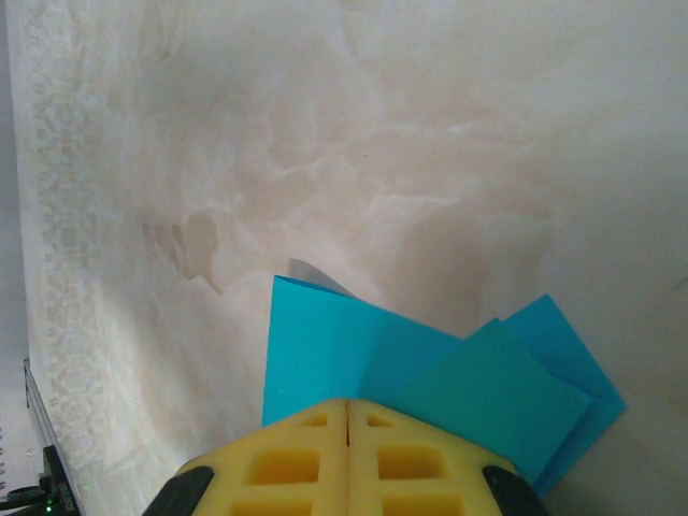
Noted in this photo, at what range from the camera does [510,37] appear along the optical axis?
66 millimetres

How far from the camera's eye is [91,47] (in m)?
0.24

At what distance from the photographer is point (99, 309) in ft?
0.89

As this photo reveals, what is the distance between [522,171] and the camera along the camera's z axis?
6.6cm

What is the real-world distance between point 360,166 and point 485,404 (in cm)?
5.3

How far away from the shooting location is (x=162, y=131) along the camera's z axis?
170 millimetres

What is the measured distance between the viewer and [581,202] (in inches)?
2.37

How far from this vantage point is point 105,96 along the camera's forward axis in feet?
0.73

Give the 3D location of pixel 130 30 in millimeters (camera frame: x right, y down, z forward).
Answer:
(-97, -105, 189)

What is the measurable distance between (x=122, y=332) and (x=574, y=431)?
0.24 m

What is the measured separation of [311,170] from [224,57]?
0.186ft

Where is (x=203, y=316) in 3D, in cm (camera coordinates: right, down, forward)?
(-5.2, 2.0, 15.6)

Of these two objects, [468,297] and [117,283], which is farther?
[117,283]

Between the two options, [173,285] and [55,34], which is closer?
[173,285]

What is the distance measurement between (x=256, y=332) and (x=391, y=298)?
0.06 m

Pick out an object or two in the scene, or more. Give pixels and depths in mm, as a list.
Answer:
- paper (355, 344): 92 mm

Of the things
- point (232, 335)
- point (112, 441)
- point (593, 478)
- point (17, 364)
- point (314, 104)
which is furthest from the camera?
point (17, 364)

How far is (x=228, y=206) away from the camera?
0.445 ft
